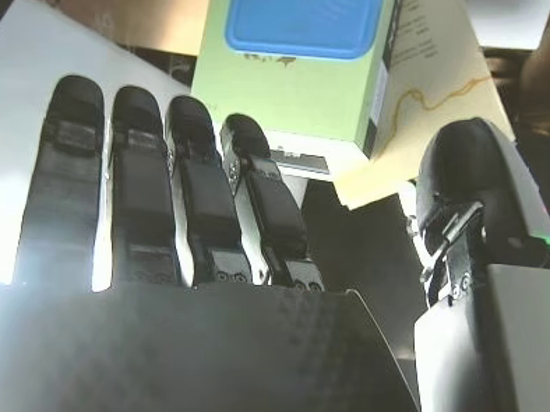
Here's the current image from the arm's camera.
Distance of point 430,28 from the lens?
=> 0.458 metres
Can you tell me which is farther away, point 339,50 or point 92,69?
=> Point 92,69
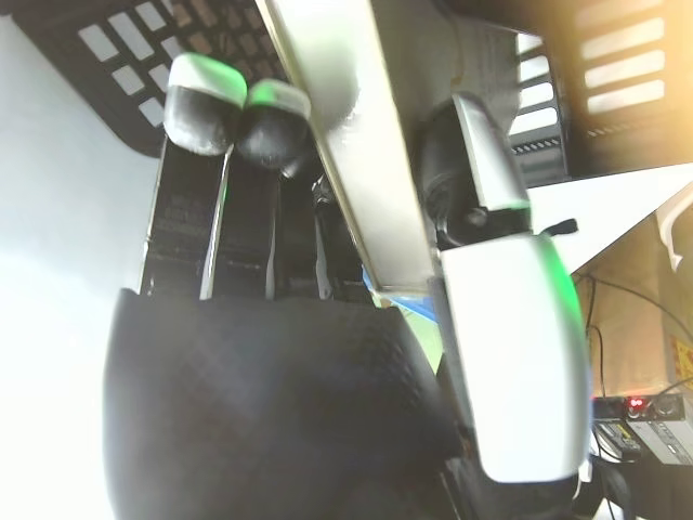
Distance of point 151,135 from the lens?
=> 0.220 metres
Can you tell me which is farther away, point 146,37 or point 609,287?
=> Point 609,287
